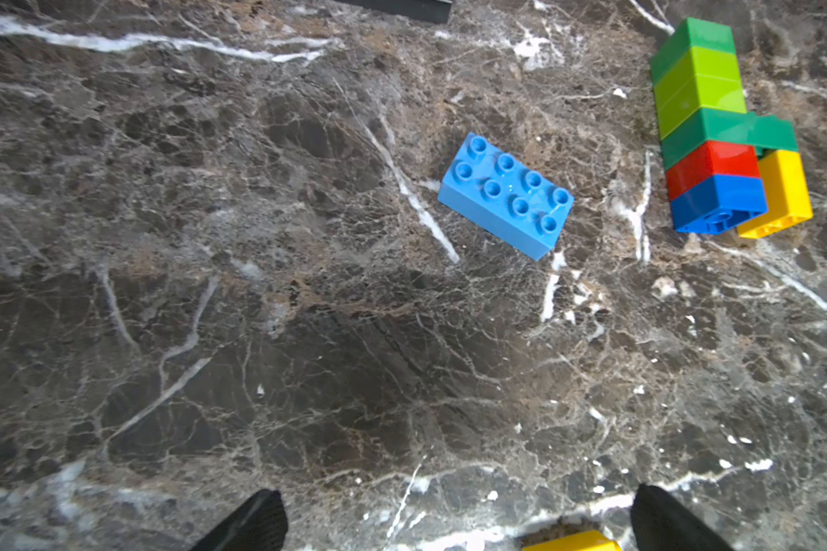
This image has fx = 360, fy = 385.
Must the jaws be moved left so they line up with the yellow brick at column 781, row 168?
no

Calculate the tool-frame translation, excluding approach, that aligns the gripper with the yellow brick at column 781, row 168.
Aligning the claw with the yellow brick at column 781, row 168 in gripper coordinates takes 187 millimeters to the right and 57 millimeters up.

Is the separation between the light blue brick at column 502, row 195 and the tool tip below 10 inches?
yes

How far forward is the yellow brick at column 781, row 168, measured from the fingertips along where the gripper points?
Only counting the approach direction, the yellow brick at column 781, row 168 is forward of the fingertip plane by 152 millimeters.

